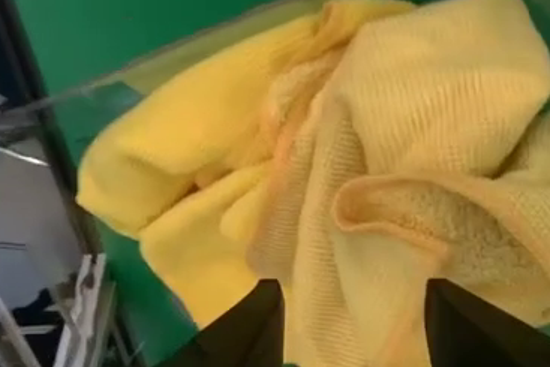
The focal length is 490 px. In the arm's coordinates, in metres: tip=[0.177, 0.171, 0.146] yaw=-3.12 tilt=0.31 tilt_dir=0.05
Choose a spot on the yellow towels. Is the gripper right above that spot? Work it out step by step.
Yellow towels: pixel (435, 161)
Going straight down, the gripper lands at: (385, 241)
Gap right in the picture ≈ 0.012 m
Gap up in the picture ≈ 0.024 m
Picture right, in the arm's axes = (cos(yaw), sin(yaw)) = (cos(-3.12), sin(-3.12)) = (-1.000, -0.022)
Picture up, in the arm's axes = (-sin(yaw), cos(yaw)) = (0.022, -1.000)
Move = gap right × picture right + gap up × picture up = 0.012 × (-1.000, -0.022) + 0.024 × (0.022, -1.000) = (-0.011, -0.024) m
Goal = tip + move = (0.177, 0.171) + (-0.011, -0.024) = (0.166, 0.147) m
Distance to move = √((-0.011)² + (-0.024)²) = 0.026 m
Lined up (within 0.02 m)? 0.026 ≥ 0.02, so no
